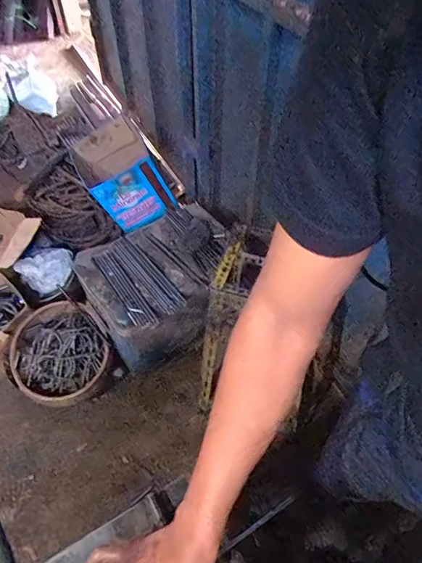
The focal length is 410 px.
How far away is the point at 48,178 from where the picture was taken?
5.861ft

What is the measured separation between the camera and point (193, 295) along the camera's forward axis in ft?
4.121

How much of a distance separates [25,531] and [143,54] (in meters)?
2.299

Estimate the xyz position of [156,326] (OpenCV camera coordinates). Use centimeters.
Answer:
(-16.1, 13.5, 120.9)

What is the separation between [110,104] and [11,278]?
62.16 inches

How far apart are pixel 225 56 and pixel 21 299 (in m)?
1.076

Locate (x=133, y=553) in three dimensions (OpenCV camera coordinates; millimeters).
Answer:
(-79, 276, 414)

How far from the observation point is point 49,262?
1.544m

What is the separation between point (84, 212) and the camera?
180.6 centimetres

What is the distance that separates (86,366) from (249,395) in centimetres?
103.3

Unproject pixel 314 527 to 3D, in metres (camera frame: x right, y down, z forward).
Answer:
(0.282, 0.669, 1.109)

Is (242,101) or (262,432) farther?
(242,101)

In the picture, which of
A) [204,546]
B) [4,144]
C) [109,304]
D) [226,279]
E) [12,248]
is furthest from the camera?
[4,144]

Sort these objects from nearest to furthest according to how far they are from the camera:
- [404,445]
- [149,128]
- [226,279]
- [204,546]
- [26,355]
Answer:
[204,546]
[404,445]
[226,279]
[26,355]
[149,128]

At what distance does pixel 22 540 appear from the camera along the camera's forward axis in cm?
112.1

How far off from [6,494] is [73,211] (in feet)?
3.722

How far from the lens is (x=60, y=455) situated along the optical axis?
49.54 inches

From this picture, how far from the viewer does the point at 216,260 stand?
1.307 meters

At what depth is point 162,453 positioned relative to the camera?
4.242ft

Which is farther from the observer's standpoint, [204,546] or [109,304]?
[109,304]

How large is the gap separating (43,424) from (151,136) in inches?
60.25

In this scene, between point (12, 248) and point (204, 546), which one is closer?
point (204, 546)

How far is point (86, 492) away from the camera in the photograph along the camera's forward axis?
1.213 metres
